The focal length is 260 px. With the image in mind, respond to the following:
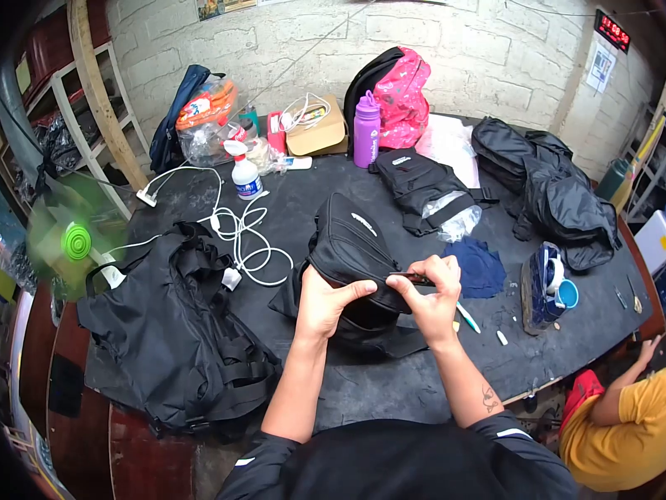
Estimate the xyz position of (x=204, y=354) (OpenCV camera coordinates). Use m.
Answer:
(-0.177, 0.141, 0.298)

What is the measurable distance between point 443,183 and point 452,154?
186mm

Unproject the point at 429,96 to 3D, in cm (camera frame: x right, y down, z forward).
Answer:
(45.4, -74.1, 100.9)

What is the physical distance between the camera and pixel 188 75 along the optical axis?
0.668 m

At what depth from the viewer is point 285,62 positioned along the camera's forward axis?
0.904m

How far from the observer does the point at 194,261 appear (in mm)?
408

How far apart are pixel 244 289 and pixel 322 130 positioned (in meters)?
0.563

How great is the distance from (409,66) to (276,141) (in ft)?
1.627

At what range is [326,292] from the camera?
301mm

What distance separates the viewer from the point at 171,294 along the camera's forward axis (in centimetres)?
33.1

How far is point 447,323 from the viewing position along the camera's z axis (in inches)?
11.28

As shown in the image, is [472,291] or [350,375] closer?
[350,375]

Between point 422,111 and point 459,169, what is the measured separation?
234mm

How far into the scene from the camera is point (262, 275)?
0.592m

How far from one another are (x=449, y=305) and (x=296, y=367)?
0.673 feet

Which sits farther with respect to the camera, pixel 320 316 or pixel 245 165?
pixel 245 165

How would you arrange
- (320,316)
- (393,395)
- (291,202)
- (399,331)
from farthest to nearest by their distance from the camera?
(291,202) → (399,331) → (393,395) → (320,316)

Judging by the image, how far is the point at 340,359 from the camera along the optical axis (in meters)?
0.471

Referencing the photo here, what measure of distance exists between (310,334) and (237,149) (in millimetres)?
549

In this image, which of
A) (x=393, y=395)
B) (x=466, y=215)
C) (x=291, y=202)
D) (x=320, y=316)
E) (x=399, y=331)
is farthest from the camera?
(x=291, y=202)

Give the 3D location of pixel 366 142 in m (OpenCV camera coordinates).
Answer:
(0.100, -0.327, 0.726)

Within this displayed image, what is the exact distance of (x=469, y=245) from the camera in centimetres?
60.3

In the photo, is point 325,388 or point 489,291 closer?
point 325,388
